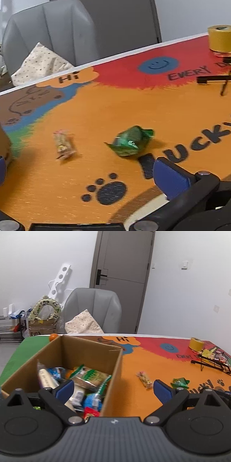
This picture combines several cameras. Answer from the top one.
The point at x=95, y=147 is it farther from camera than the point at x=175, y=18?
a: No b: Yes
a
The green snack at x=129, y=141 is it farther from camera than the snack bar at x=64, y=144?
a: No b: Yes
a
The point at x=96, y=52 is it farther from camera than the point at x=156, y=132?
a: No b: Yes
b
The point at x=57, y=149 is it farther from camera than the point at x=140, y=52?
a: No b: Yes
a
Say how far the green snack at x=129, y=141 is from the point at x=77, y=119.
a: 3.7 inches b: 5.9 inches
b
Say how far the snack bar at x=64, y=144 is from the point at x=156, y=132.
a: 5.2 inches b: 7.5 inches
a
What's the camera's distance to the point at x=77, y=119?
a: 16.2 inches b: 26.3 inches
a
